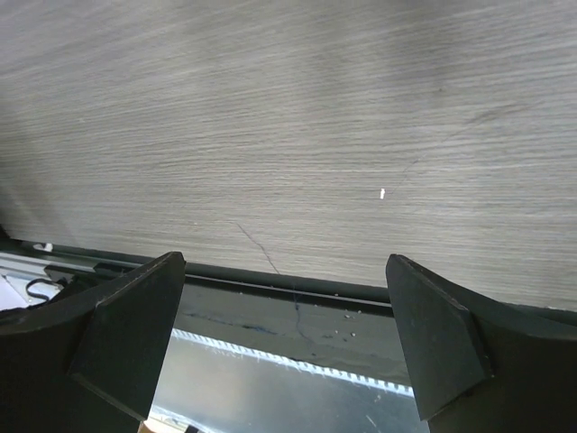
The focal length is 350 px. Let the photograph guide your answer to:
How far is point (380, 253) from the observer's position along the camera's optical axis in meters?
0.28

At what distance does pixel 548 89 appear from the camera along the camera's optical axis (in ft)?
0.58

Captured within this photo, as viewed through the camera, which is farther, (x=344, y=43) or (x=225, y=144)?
(x=225, y=144)

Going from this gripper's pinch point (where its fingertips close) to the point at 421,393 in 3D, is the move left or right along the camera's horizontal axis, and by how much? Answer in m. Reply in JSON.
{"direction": "right", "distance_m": 0.044}

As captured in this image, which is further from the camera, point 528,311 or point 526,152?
point 528,311

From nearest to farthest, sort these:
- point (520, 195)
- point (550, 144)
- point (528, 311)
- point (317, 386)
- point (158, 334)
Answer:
point (158, 334), point (550, 144), point (520, 195), point (528, 311), point (317, 386)

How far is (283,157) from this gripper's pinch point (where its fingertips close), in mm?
132

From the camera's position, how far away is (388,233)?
27.0 centimetres

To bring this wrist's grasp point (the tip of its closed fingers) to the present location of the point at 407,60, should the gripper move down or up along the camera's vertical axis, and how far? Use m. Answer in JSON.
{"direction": "up", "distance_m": 0.104}

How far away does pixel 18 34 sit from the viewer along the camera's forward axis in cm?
29.6

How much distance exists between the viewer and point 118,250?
1.481 feet

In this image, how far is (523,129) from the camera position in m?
0.19

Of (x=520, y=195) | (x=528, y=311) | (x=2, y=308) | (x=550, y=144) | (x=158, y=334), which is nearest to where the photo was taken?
(x=158, y=334)

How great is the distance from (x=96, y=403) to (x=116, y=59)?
0.27 metres

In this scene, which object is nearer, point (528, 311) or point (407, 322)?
point (407, 322)

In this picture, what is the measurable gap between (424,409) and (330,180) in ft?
0.58

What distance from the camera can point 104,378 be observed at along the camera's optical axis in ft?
0.28

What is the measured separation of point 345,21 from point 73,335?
0.20 meters

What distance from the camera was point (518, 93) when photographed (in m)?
0.18

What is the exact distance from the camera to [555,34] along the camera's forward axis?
0.16m

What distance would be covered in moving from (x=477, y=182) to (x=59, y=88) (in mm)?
352

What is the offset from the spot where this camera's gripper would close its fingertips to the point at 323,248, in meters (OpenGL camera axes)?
(0.032, -0.010, -0.158)

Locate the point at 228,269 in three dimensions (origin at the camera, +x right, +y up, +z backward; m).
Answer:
(-0.067, -0.058, -0.388)

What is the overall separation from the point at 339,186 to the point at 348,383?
0.905ft

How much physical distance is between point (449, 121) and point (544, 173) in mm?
62

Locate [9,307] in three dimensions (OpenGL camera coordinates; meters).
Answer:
(-0.576, -0.187, -0.717)

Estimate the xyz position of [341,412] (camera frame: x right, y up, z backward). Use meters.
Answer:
(0.070, -0.266, -0.474)
